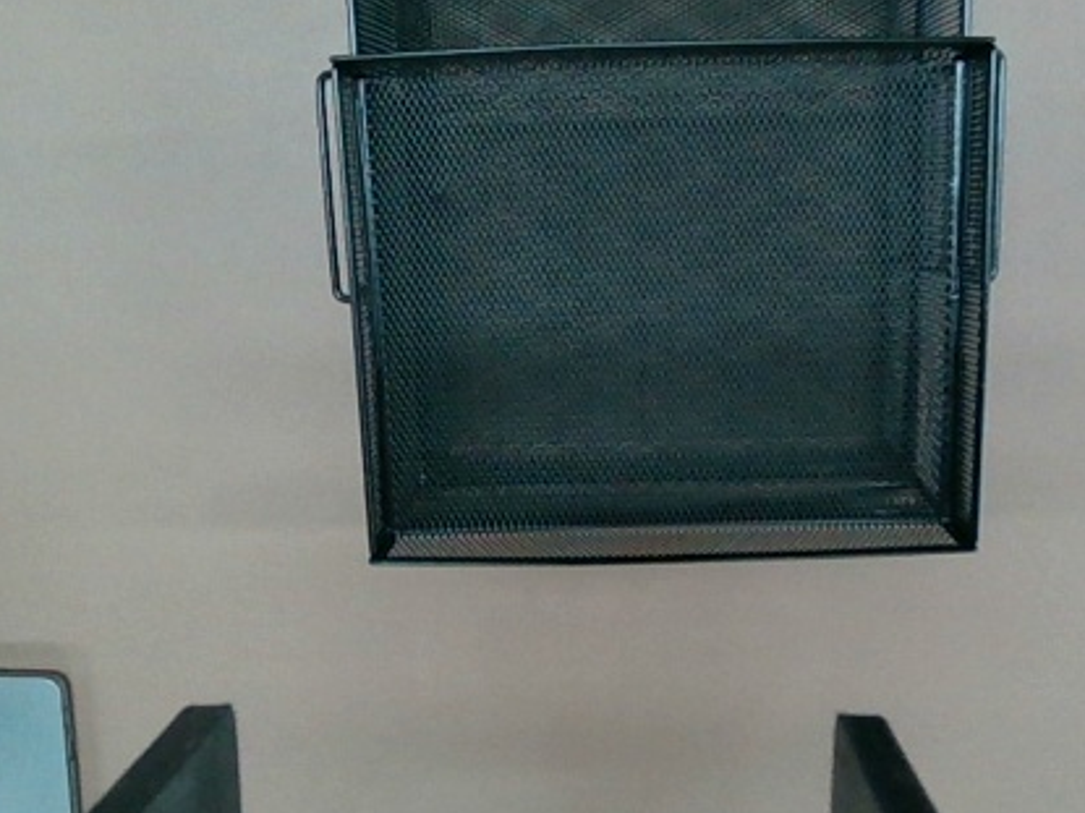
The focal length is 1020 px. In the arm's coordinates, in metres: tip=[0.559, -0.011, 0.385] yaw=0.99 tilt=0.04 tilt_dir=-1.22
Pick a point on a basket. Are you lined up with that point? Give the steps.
Basket: pixel (613, 333)
Going straight down, the gripper lands at: (599, 370)
Offset right in the image ≈ 0.007 m
Offset up in the image ≈ 0.020 m
Image right, in the arm's axes = (cos(yaw), sin(yaw)) = (cos(0.99), sin(0.99)) = (0.549, 0.836)
Image up, in the arm's axes = (-sin(yaw), cos(yaw)) = (-0.836, 0.549)
Move = offset right · image right + offset up · image up = 0.007 · (0.549, 0.836) + 0.020 · (-0.836, 0.549) = (-0.013, 0.017) m
New position = tip + move = (0.559, -0.011) + (-0.013, 0.017) = (0.546, 0.006) m
Distance to move = √((-0.013)² + 0.017²) = 0.021 m
Lined up (within 0.02 m)? 0.021 ≥ 0.02, so no
